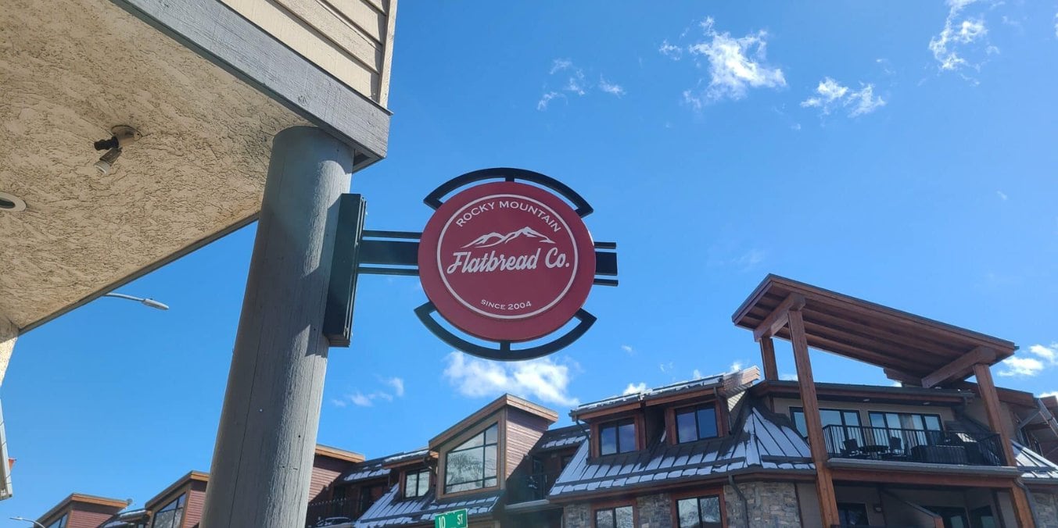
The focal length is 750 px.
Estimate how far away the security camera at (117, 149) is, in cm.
421.9
